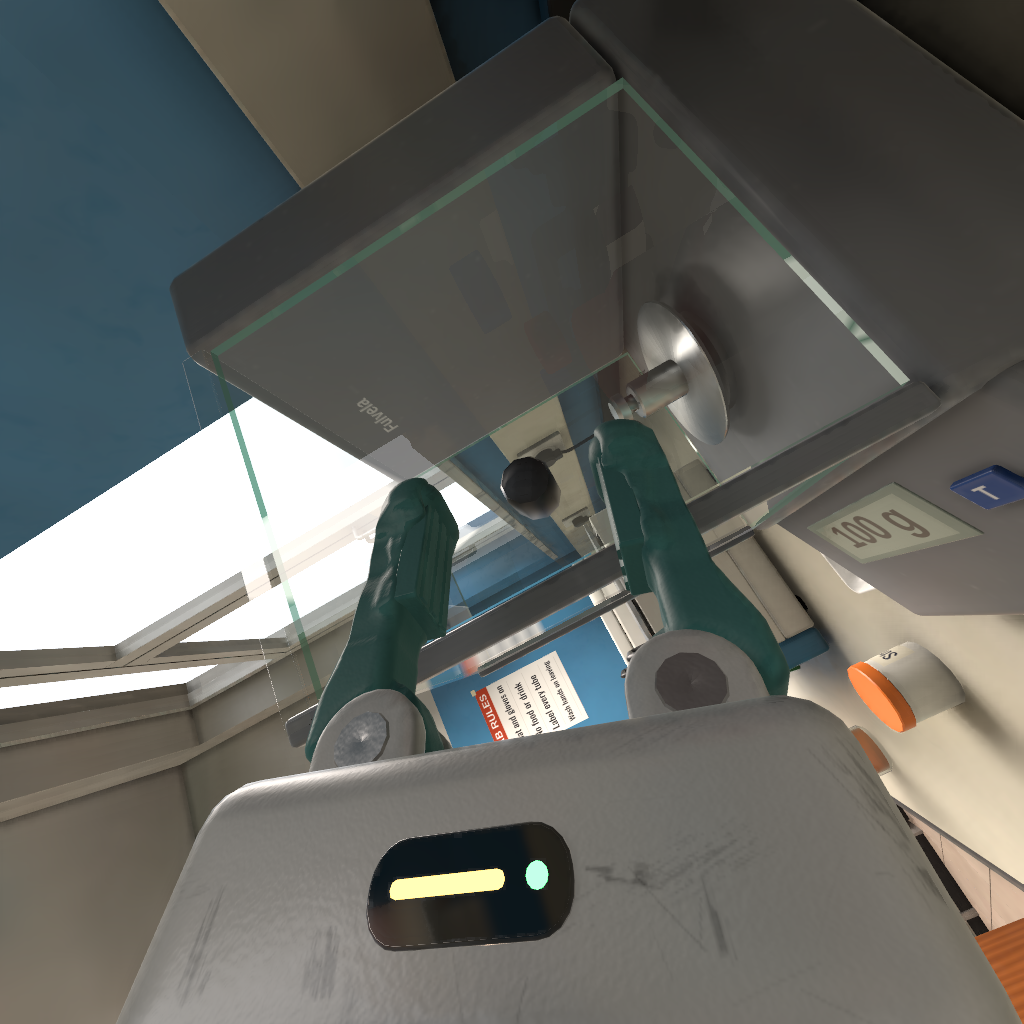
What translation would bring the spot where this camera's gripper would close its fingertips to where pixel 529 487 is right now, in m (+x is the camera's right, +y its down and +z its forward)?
(0.003, 0.000, 0.006)

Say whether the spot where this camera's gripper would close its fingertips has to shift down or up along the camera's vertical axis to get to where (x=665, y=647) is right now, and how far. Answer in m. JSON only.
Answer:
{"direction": "down", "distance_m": 0.027}

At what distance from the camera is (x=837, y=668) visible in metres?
0.554

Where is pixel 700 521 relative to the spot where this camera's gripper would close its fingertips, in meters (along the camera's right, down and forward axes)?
(0.054, 0.010, 0.012)

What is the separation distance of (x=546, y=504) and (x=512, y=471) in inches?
0.57

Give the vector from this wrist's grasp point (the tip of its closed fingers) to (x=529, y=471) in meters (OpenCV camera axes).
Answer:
(0.003, -0.005, 0.007)

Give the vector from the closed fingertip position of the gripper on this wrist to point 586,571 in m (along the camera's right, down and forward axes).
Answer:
(0.021, 0.025, 0.017)

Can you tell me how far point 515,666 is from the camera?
2.023 meters

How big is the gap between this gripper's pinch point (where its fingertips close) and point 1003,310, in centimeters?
14.5

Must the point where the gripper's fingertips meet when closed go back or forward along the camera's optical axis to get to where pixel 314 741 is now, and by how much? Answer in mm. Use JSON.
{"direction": "back", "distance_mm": 47}

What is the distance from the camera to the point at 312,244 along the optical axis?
20.1cm

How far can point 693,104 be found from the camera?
16.9 centimetres

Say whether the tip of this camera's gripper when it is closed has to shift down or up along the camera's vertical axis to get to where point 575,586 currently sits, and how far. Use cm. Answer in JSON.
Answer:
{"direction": "down", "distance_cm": 3.0}

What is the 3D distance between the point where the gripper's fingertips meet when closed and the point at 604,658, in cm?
196.3

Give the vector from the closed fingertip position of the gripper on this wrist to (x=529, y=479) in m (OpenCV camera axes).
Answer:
(0.003, -0.002, 0.007)

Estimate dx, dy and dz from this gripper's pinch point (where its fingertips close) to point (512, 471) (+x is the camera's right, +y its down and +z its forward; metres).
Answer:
(-0.002, -0.005, 0.008)

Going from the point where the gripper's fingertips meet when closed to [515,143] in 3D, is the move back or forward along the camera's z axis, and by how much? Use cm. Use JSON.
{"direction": "forward", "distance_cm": 6.7}

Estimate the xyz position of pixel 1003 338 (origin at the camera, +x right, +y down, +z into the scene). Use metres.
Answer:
(0.136, -0.048, 0.126)
